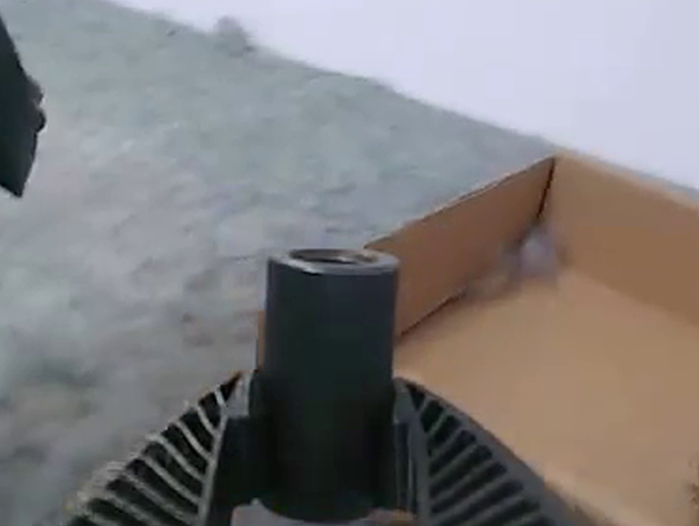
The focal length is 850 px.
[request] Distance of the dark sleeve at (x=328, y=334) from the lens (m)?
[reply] About 0.115 m.
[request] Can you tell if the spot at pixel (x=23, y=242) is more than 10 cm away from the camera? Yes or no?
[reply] Yes.
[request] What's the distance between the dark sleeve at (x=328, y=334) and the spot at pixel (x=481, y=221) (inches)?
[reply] About 6.9 in.
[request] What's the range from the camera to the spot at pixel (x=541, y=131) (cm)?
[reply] About 45.3 cm.
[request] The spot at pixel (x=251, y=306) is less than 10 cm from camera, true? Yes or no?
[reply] No.
